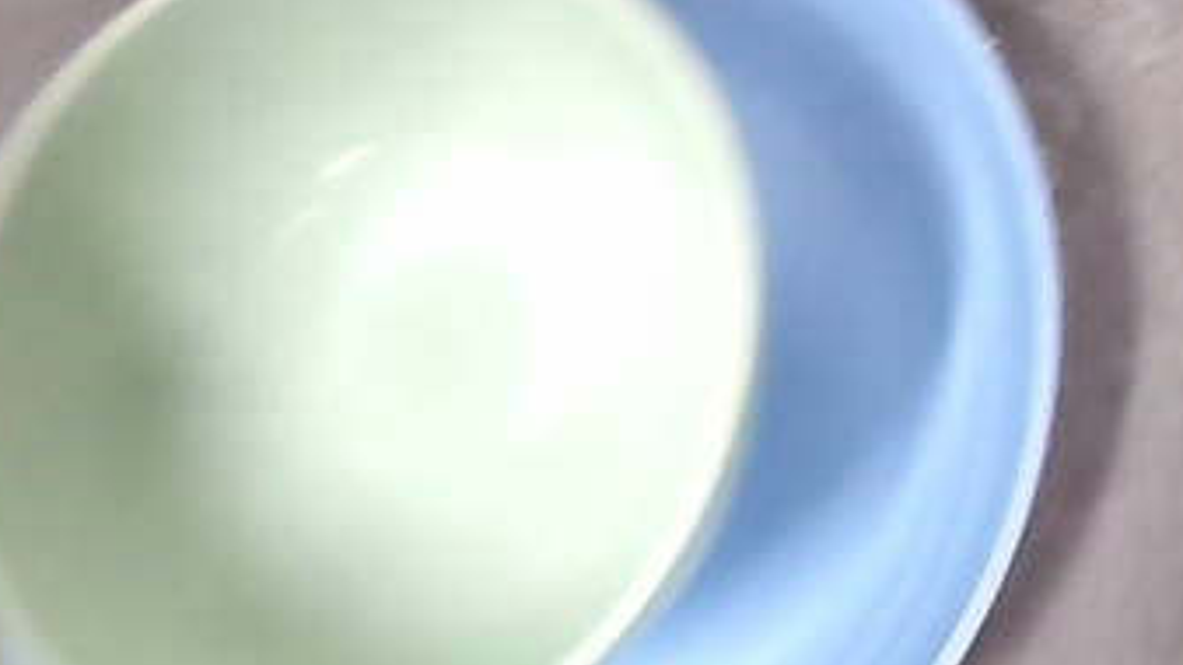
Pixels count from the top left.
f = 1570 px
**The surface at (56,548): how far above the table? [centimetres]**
Relative to the table, the height of the surface at (56,548) is 4.4 centimetres.

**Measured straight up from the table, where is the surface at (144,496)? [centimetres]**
The surface at (144,496) is 3.0 centimetres above the table.

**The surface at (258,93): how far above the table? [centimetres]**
Relative to the table, the height of the surface at (258,93) is 4.2 centimetres.

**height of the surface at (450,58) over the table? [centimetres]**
Measured up from the table, the surface at (450,58) is at 4.0 centimetres.

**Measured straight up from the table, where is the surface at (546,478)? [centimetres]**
Measured up from the table, the surface at (546,478) is at 0.0 centimetres.

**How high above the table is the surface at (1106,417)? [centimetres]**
Measured up from the table, the surface at (1106,417) is at 0.0 centimetres.

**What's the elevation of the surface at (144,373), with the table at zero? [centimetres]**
Relative to the table, the height of the surface at (144,373) is 2.9 centimetres.

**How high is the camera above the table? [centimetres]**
The camera is 26.7 centimetres above the table.

